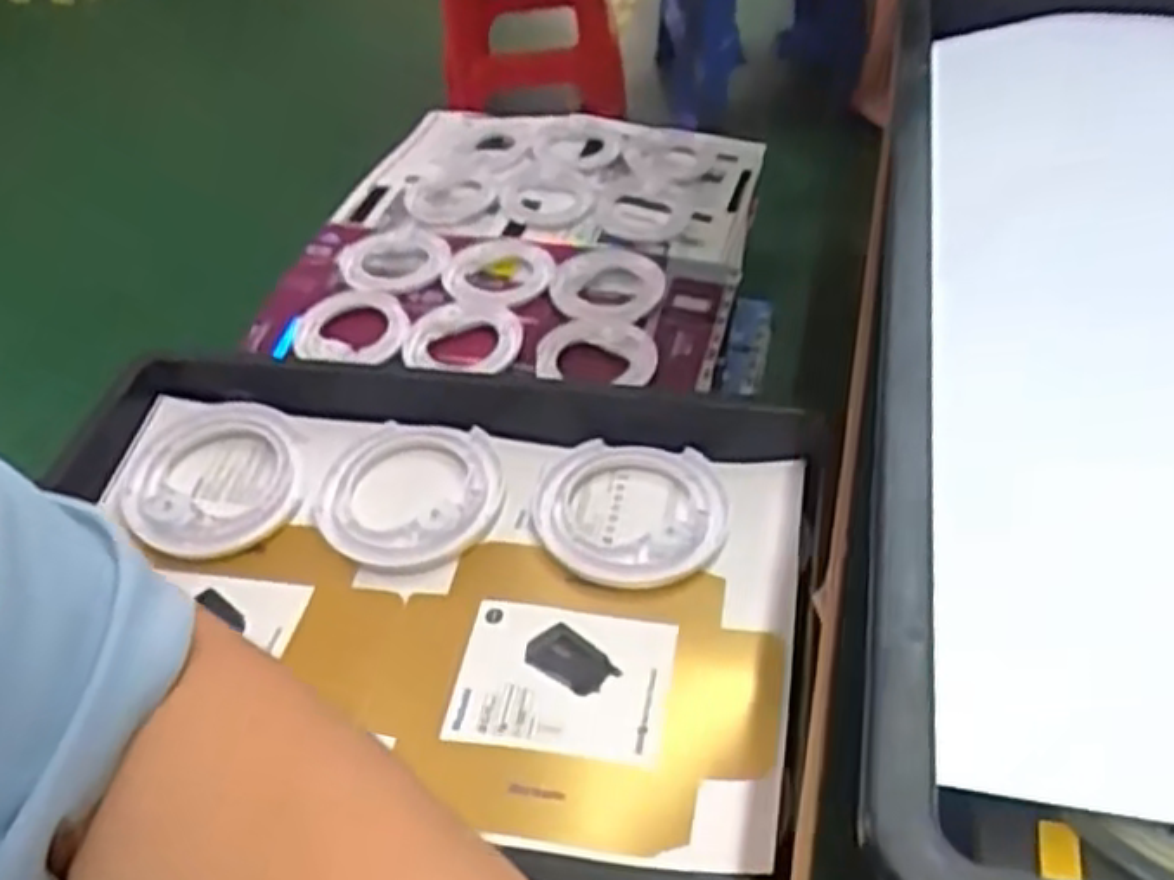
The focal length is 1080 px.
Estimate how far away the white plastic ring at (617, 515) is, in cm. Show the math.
Edges: (531, 515), (728, 515)
True size: about 13.8 cm
Size in the image = 728 - 531 = 197 px
Distance = focal length * true size / size in the image = 1080 * 13.8 / 197 = 75.7 cm
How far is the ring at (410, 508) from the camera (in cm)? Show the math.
Edges: (318, 498), (503, 498)
True size: about 13.2 cm
Size in the image = 503 - 318 = 185 px
Distance = focal length * true size / size in the image = 1080 * 13.2 / 185 = 77.1 cm
